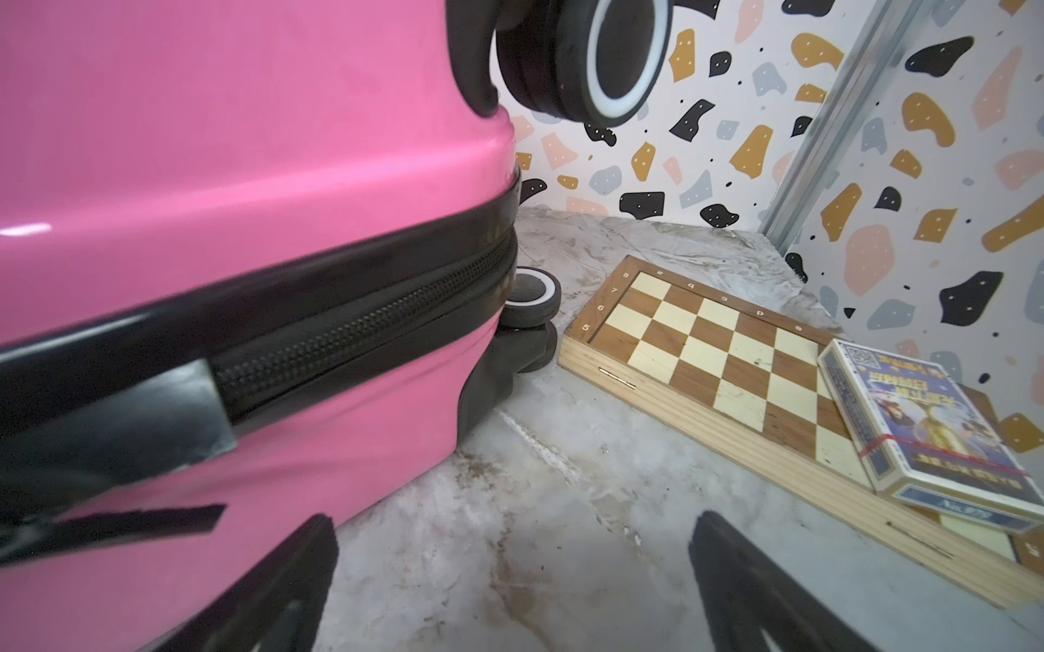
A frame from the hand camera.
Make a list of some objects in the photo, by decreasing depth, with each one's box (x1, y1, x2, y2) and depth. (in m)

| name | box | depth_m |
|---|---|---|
| wooden chessboard | [560, 256, 1044, 608] | 0.222 |
| pink suitcase | [0, 0, 612, 651] | 0.080 |

